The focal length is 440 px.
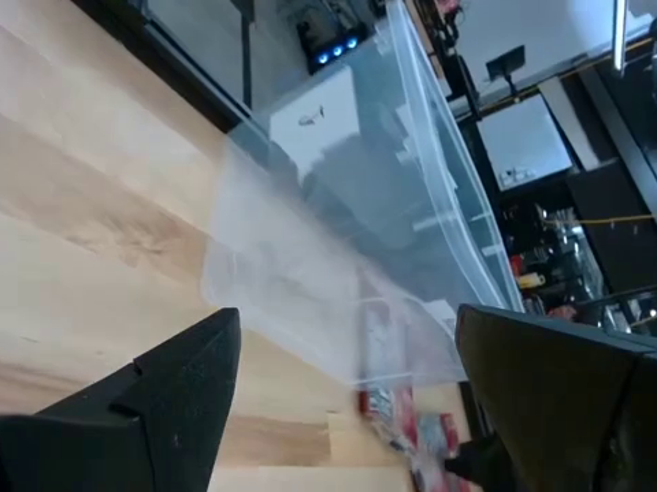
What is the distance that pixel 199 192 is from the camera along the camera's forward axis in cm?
28.6

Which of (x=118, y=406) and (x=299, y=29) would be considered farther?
(x=299, y=29)

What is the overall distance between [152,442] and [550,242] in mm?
3960

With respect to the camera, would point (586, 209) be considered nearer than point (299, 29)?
No

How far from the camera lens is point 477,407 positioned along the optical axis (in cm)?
70.9

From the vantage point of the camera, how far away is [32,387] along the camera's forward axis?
0.158 metres

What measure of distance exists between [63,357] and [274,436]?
0.143 meters

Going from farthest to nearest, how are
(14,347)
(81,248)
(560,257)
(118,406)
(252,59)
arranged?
(560,257)
(252,59)
(81,248)
(14,347)
(118,406)

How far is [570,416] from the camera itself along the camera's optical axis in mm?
69

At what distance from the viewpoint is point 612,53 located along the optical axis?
380.1cm

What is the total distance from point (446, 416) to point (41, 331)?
1.792 feet

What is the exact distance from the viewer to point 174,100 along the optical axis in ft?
0.967

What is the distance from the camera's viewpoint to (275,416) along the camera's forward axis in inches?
10.98

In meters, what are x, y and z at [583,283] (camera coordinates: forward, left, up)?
(3.505, -1.969, -0.292)

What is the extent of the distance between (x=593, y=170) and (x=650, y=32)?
3.896ft

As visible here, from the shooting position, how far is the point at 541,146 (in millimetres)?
3590

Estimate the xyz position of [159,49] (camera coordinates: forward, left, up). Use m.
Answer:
(0.274, 0.107, 0.124)
